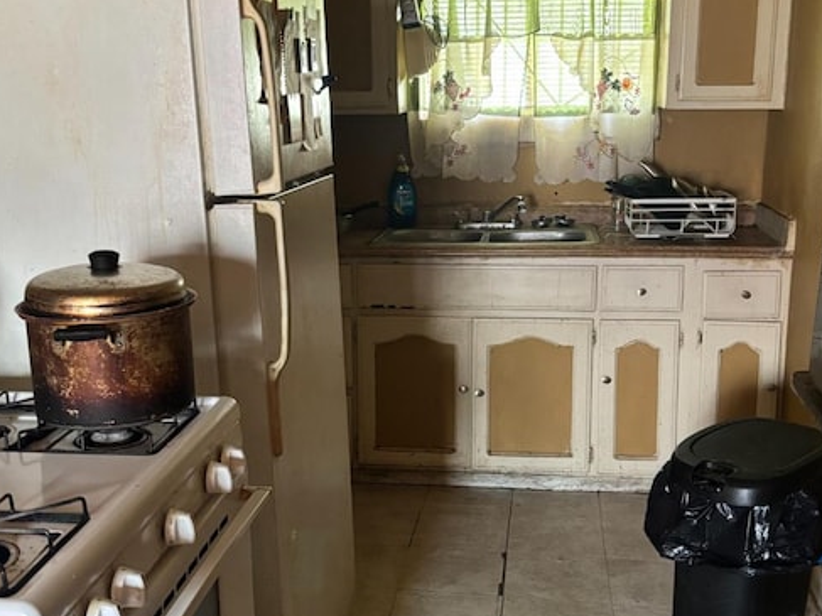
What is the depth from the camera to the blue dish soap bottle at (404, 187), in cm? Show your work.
Edge pixels: (402, 154), (402, 229)
Actual size parallel to the image plane ≈ 28.7 cm
Apparent size = 229 − 154 = 75 px
Focal length ≈ 1050 px
Depth = focal length × actual size / apparent size = 1050 × 28.7 / 75 = 401.8 cm
